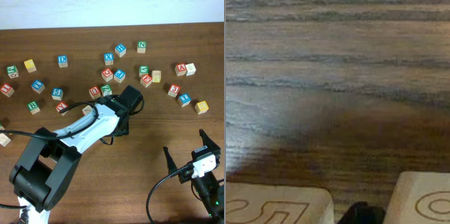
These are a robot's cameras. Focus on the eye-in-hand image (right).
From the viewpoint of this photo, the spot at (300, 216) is 4.1 inches away.
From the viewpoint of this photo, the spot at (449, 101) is 3.9 inches away.
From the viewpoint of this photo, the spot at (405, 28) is 3.8 inches away.
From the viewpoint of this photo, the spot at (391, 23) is 3.8 inches away.
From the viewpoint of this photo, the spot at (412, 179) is 3.9 inches away.
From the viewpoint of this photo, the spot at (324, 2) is 4.0 inches away.
